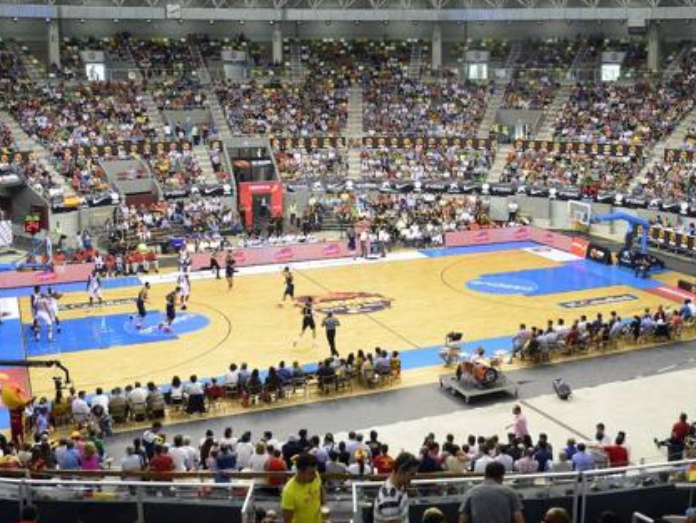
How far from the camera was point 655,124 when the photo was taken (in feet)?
184

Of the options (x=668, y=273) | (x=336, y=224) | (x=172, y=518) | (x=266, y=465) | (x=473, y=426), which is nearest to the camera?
(x=172, y=518)

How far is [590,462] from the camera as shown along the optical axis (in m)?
16.3

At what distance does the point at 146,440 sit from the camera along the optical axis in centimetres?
1851

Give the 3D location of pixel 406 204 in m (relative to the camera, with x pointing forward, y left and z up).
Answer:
(50.95, -3.18, 3.08)

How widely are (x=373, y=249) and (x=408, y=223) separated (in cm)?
430

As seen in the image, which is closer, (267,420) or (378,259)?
(267,420)

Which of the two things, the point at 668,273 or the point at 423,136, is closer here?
the point at 668,273

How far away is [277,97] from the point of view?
206ft

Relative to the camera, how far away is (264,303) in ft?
118

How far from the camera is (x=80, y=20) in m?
64.4

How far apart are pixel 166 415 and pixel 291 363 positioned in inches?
214

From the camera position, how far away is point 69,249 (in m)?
44.3

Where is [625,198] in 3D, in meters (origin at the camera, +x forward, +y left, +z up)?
(49.07, -14.55, 3.33)

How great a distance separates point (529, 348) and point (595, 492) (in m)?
14.9

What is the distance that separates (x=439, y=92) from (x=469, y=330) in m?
36.1

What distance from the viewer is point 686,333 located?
1220 inches

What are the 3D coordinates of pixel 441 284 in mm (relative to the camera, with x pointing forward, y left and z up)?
(38621, -3854, -964)

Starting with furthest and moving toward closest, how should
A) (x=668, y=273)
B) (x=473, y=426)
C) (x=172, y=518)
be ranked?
1. (x=668, y=273)
2. (x=473, y=426)
3. (x=172, y=518)

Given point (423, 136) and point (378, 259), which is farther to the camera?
point (423, 136)

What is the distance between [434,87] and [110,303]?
117 feet

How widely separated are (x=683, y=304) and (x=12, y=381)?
21946 millimetres

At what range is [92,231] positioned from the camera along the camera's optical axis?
4714 cm
